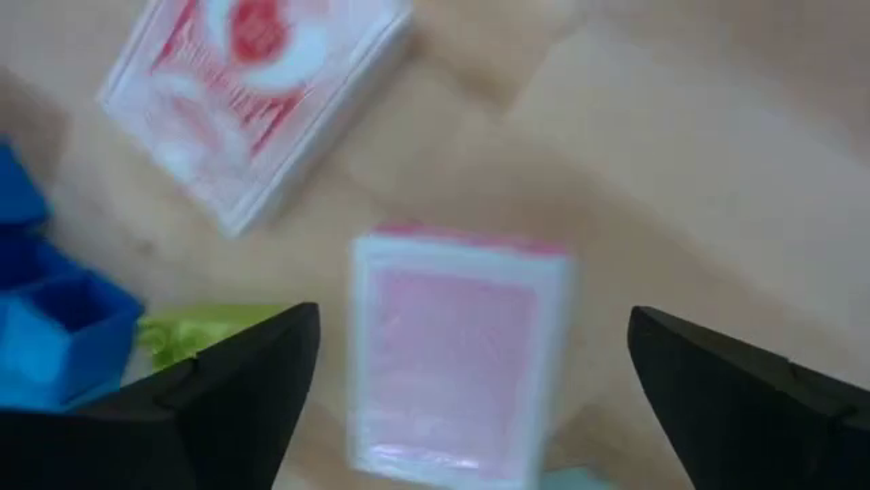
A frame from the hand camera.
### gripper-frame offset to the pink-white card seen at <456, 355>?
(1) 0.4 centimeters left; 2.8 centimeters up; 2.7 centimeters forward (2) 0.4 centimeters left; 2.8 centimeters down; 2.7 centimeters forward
(2)

